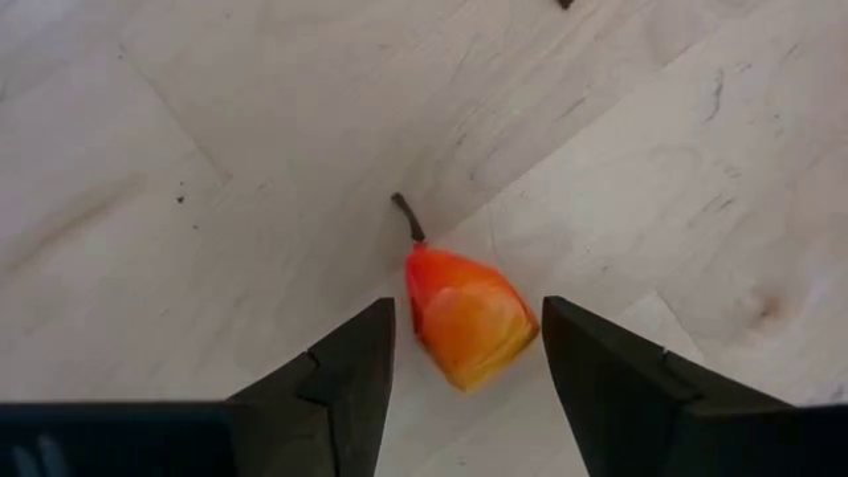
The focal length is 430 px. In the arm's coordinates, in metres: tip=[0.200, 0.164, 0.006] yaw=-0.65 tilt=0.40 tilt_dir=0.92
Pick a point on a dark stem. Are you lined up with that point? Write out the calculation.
Dark stem: at (411, 220)
Going straight down, the gripper lands at: (467, 312)
Error right in the image ≈ -0.015 m
Error up in the image ≈ 0.025 m
Image right, in the arm's axes = (cos(yaw), sin(yaw)) = (cos(-0.65), sin(-0.65)) = (0.796, -0.605)
Image up, in the arm's axes = (-sin(yaw), cos(yaw)) = (0.605, 0.796)
Move = error right × image right + error up × image up = -0.015 × (0.796, -0.605) + 0.025 × (0.605, 0.796) = (0.003, 0.029) m
Target = tip + move = (0.200, 0.164) + (0.003, 0.029) = (0.203, 0.193) m
Length of the move = √(0.003² + 0.029²) = 0.029 m
Lined up (within 0.02 m)? 0.029 ≥ 0.02, so no
